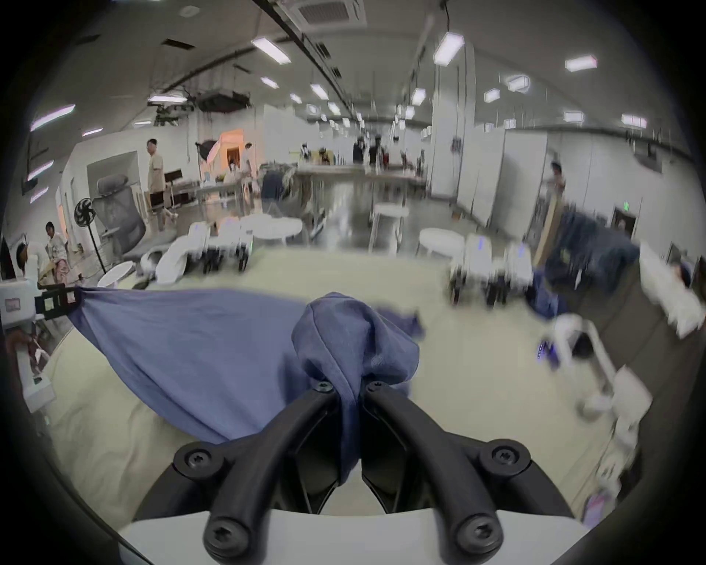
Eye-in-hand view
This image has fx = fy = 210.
**I need to know: is pixel (434, 250) nearer the camera than pixel (519, 214) is? Reply YES or NO.**
YES

**What's the camera depth reading for pixel (281, 169)? In m, please. A rough figure will do.**
1.9

**So how far away from us is pixel (484, 185) in this picture? In m, please. A rough figure will do.**
3.1

**Estimate the camera's range to pixel (464, 226). In m, please. A rough figure will do.**
3.1

**Identify whichever of pixel (468, 213) and pixel (399, 113) lies farther from the camera.**
pixel (399, 113)

